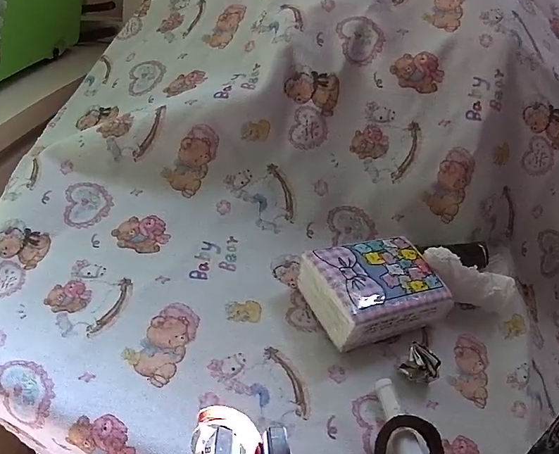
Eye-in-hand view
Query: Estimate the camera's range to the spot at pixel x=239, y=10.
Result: about 0.315 meters
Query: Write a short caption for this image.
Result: Tissue pack and small items on bear-print cloth
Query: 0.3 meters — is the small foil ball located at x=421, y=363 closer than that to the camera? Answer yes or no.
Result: yes
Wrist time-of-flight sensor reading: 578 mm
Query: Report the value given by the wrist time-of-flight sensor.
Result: 578 mm
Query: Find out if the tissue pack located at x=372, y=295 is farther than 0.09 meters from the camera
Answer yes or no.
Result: yes
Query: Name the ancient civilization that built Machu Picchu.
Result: The Inca
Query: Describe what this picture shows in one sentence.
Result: A pale cloth printed with teddy bears, rocking horses and hearts is spread out, with a patterned pack of tissues, a crumpled white tissue, a bit of crinkled silvery foil and a few other small items lying on it.
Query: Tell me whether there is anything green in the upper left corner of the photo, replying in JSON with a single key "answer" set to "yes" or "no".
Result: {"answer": "yes"}
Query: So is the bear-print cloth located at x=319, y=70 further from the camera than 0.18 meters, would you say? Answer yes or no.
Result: yes
